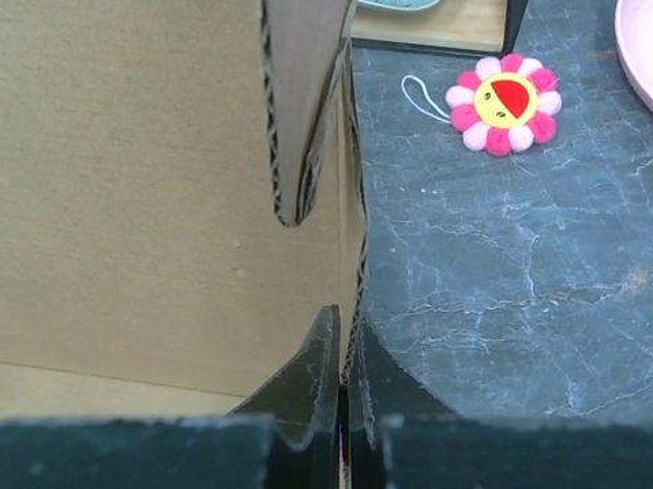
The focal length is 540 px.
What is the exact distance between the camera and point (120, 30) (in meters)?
0.13

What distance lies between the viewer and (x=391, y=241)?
31.8 centimetres

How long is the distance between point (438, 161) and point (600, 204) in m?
0.10

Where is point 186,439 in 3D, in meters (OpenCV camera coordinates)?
(-0.009, 0.012, 0.034)

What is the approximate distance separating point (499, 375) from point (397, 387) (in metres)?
0.21

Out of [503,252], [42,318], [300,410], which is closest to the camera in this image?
[300,410]

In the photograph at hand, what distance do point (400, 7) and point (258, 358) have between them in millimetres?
244

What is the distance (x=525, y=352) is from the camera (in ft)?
0.94

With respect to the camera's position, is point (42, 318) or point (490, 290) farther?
point (490, 290)

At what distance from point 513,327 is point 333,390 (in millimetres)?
226

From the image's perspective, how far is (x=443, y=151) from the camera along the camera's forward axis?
34.0 centimetres

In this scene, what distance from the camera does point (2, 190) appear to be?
183 millimetres

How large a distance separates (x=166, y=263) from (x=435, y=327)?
0.520ft

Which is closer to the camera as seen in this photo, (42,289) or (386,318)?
(42,289)

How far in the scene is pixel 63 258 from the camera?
20.9 cm

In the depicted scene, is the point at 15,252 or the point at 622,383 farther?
the point at 622,383

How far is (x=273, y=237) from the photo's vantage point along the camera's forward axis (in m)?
0.17

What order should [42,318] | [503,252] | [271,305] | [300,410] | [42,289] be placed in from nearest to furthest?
[300,410], [271,305], [42,289], [42,318], [503,252]

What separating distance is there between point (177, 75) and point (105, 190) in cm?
5.7

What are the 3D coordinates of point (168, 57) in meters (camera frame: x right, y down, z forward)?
(-0.038, -0.045, 0.131)

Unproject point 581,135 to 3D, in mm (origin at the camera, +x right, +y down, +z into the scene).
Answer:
(166, -71, 337)

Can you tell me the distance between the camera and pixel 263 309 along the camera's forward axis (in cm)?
21.2

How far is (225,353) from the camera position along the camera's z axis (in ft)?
0.81
